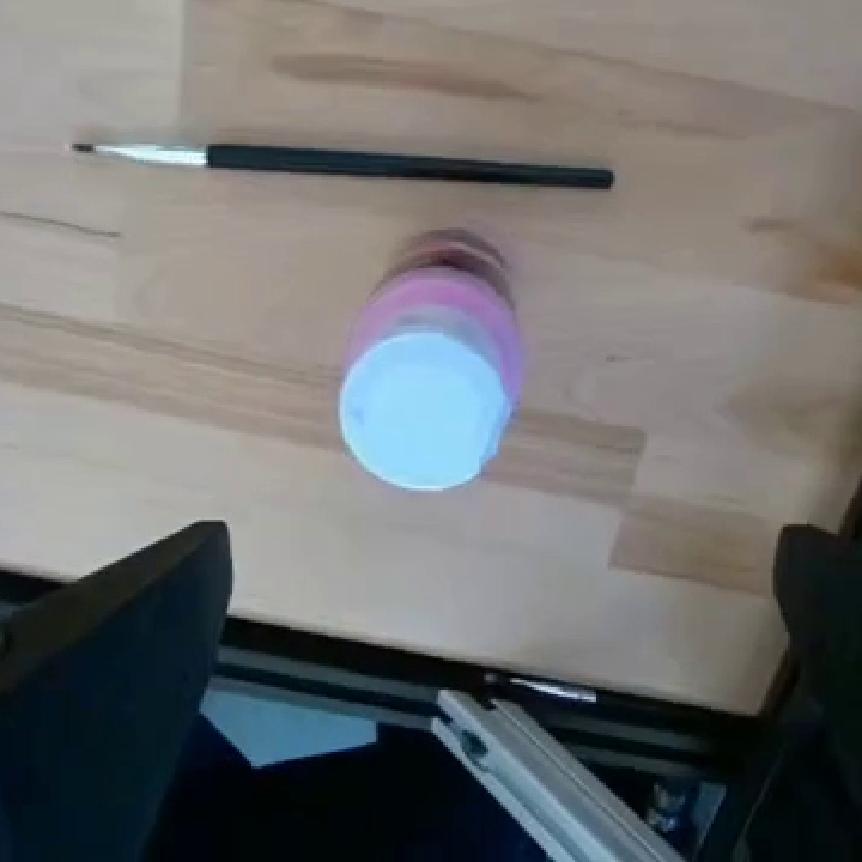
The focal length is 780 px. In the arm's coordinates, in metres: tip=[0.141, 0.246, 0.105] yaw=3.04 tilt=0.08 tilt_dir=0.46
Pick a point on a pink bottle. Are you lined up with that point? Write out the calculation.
Pink bottle: at (425, 381)
Where the gripper would land: (507, 324)
Error right in the picture ≈ -0.014 m
Error up in the picture ≈ 0.019 m (as if seen from straight overhead; perspective puts the point's pixel below the landing spot)
Picture right, in the arm's axes = (cos(yaw), sin(yaw)) = (cos(3.04), sin(3.04)) = (-0.995, 0.101)
Picture up, in the arm's axes = (-sin(yaw), cos(yaw)) = (-0.101, -0.995)
Move = error right × picture right + error up × picture up = -0.014 × (-0.995, 0.101) + 0.019 × (-0.101, -0.995) = (0.012, -0.020) m
Target = tip + move = (0.141, 0.246) + (0.012, -0.020) = (0.153, 0.226) m
Distance to move = √(0.012² + (-0.020)²) = 0.023 m
Lined up (within 0.02 m)? 0.023 ≥ 0.02, so no
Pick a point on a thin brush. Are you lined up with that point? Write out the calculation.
Thin brush: at (372, 166)
Where the gripper would land: (507, 324)
Error right in the picture ≈ -0.037 m
Error up in the picture ≈ 0.043 m
Picture right, in the arm's axes = (cos(yaw), sin(yaw)) = (cos(3.04), sin(3.04)) = (-0.995, 0.101)
Picture up, in the arm's axes = (-sin(yaw), cos(yaw)) = (-0.101, -0.995)
Move = error right × picture right + error up × picture up = -0.037 × (-0.995, 0.101) + 0.043 × (-0.101, -0.995) = (0.032, -0.047) m
Target = tip + move = (0.141, 0.246) + (0.032, -0.047) = (0.173, 0.199) m
Distance to move = √(0.032² + (-0.047)²) = 0.057 m
Lined up (within 0.02 m)? 0.057 ≥ 0.02, so no
